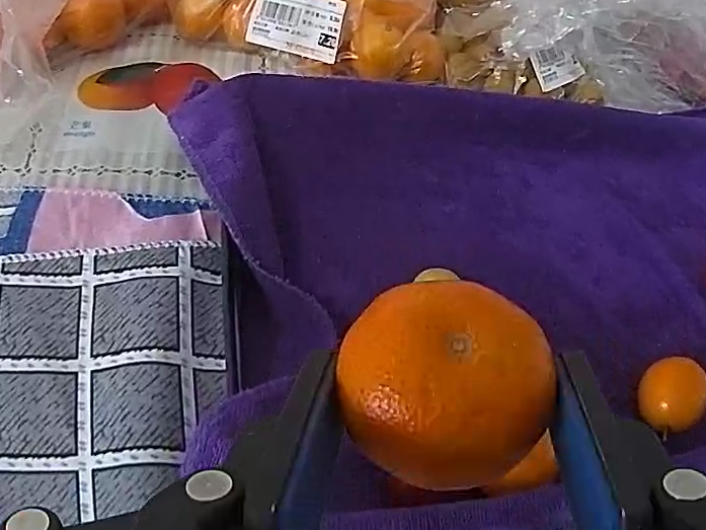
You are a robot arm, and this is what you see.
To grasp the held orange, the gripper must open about 39 millimetres.
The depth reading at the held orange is 99 millimetres.
